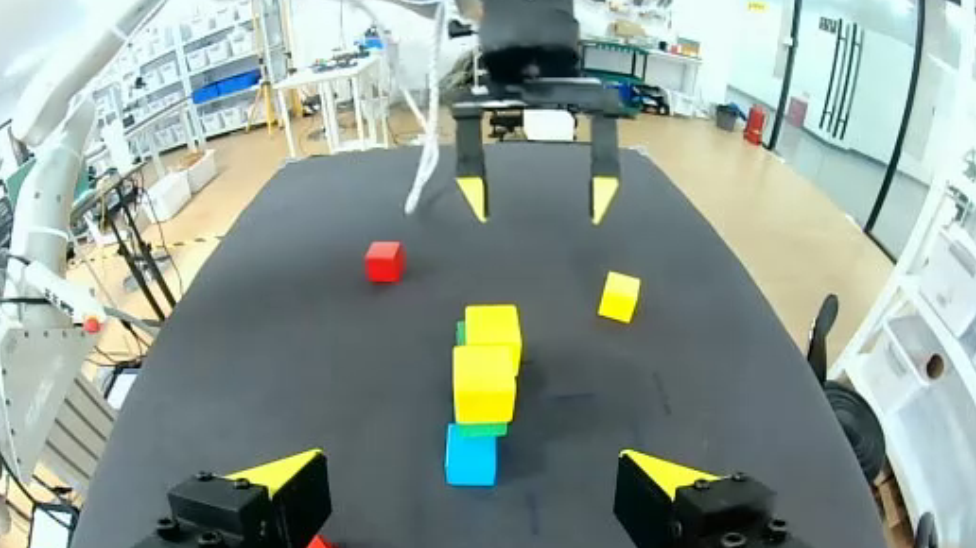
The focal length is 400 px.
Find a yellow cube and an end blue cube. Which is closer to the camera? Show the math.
Yellow cube: at (485, 378), depth ≈ 19.4 cm
End blue cube: at (468, 454), depth ≈ 22.9 cm
Comparison: 19.4 < 22.9
Closer to the camera: yellow cube
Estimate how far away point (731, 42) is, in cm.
319.8
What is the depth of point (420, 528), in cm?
21.9
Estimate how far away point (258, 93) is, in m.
3.23
